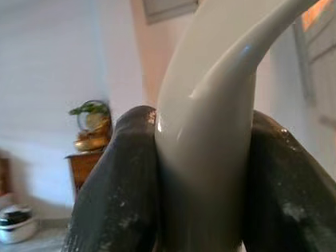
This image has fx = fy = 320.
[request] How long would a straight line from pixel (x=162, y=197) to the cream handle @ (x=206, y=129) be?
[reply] 1.9 cm
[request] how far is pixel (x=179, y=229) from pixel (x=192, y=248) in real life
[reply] 0.6 cm
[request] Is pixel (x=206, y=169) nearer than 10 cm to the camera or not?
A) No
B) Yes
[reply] B) Yes
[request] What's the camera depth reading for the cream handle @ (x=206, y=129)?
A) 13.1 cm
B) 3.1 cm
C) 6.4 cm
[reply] C) 6.4 cm
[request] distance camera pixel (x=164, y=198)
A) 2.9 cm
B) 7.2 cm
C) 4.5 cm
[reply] B) 7.2 cm
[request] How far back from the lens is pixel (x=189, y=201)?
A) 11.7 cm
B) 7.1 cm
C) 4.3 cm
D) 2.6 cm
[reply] B) 7.1 cm
